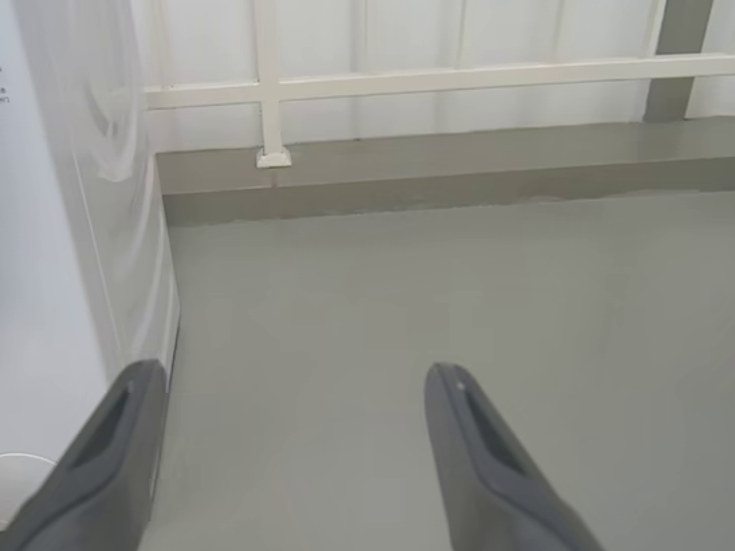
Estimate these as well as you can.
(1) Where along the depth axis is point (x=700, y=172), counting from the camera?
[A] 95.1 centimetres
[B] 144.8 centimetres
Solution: [B] 144.8 centimetres
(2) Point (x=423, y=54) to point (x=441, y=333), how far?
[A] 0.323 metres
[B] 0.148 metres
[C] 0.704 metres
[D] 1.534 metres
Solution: [C] 0.704 metres
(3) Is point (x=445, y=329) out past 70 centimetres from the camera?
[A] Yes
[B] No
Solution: [A] Yes
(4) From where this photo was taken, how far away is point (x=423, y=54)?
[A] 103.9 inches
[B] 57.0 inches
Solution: [B] 57.0 inches
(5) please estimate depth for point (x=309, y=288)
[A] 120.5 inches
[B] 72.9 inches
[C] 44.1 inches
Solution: [C] 44.1 inches
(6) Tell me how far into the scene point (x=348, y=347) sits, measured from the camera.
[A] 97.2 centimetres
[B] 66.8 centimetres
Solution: [A] 97.2 centimetres
